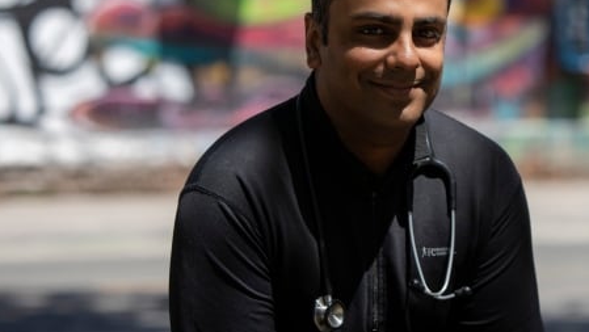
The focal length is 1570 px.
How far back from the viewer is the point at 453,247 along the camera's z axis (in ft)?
9.55

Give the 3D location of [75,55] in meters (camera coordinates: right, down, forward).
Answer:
(-2.74, -1.38, 19.87)

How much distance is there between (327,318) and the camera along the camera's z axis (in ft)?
9.24

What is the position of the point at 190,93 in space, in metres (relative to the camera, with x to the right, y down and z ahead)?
(-1.30, -0.91, 19.84)

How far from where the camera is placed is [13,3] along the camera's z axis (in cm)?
1983

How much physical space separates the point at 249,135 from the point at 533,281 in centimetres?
64

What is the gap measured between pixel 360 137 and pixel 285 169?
0.53 feet

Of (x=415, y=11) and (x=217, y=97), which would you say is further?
(x=217, y=97)

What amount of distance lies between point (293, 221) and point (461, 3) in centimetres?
1768

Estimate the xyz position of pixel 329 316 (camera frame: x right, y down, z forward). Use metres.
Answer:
(0.06, 0.27, 2.82)

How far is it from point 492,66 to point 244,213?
1774 centimetres

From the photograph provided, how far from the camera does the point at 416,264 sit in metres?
2.90

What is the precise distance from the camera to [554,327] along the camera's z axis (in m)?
9.68

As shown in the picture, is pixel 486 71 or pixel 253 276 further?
pixel 486 71

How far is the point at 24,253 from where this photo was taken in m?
14.6

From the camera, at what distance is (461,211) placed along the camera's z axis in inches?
117

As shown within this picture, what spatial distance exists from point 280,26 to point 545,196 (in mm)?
4021

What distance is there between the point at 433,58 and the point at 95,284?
9.59m

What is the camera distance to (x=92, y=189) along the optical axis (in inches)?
769

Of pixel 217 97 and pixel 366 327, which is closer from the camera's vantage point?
pixel 366 327

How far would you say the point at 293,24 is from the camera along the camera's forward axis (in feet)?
66.1
